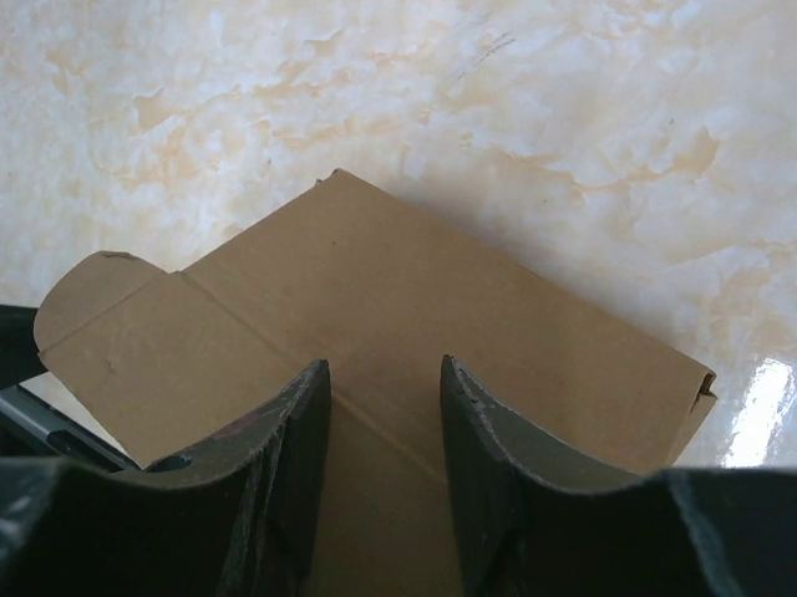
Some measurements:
<question>How far is the cardboard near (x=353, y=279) from my fingertips?</question>
<answer>approximately 1.9 in</answer>
